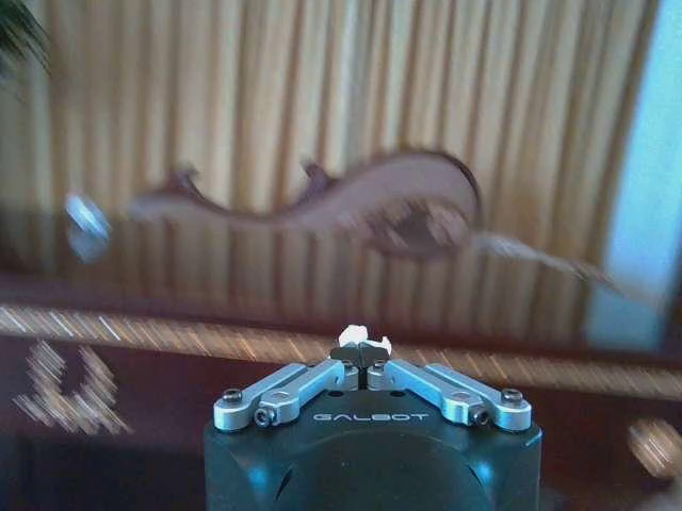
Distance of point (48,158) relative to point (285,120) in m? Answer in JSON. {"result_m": 1.42}
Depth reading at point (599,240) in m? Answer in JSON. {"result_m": 2.53}
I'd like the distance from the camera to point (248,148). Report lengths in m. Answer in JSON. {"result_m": 2.44}
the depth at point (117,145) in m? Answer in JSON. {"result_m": 2.44}
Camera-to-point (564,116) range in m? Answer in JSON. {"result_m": 2.36}
